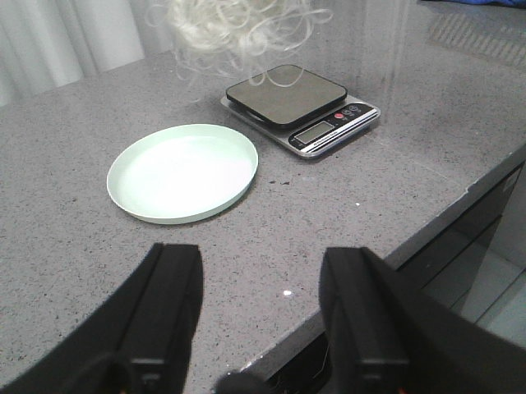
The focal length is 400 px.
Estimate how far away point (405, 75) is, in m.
0.674
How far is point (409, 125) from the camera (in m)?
0.560
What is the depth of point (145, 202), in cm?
46.5
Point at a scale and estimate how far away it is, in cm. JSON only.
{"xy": [309, 114], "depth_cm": 53.8}
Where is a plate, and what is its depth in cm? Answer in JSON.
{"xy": [185, 172], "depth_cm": 50.5}
